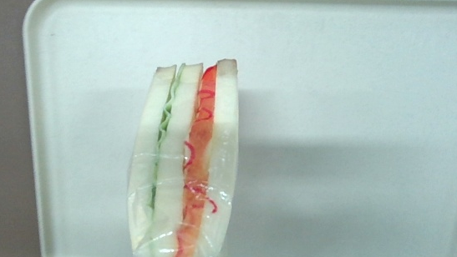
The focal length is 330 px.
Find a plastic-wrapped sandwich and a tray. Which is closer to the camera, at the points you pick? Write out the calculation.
Plastic-wrapped sandwich: pixel (185, 158), depth ≈ 14.3 cm
Tray: pixel (347, 225), depth ≈ 28.0 cm
Compare the depths: 14.3 < 28.0
Answer: plastic-wrapped sandwich
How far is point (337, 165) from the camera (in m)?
0.27
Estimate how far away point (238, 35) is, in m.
0.25
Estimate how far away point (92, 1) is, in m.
0.25
